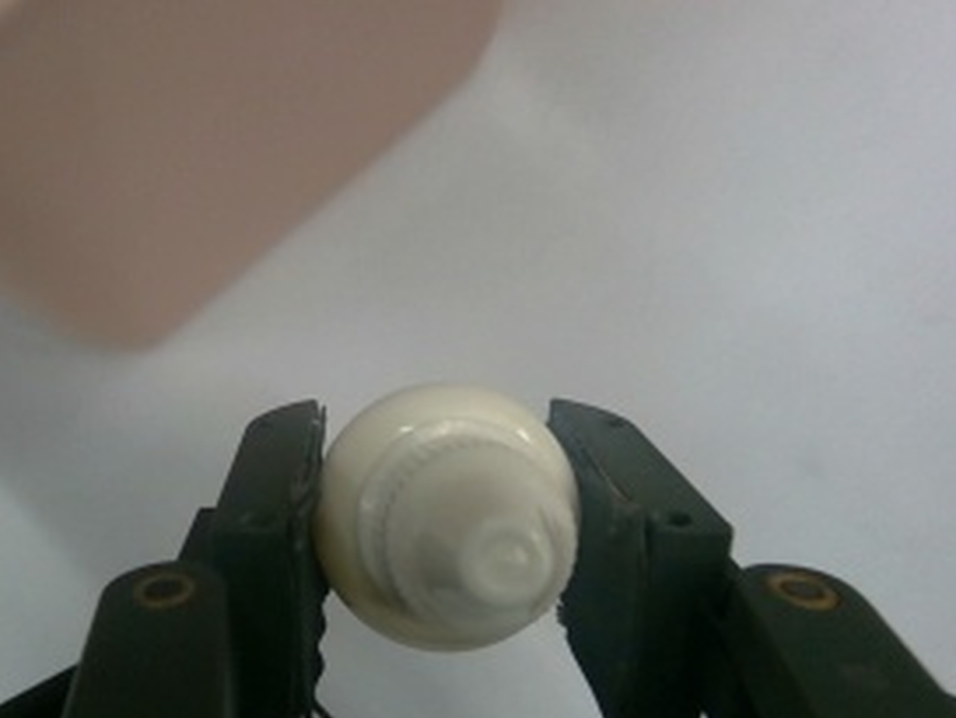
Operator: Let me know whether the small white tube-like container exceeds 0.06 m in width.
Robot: no
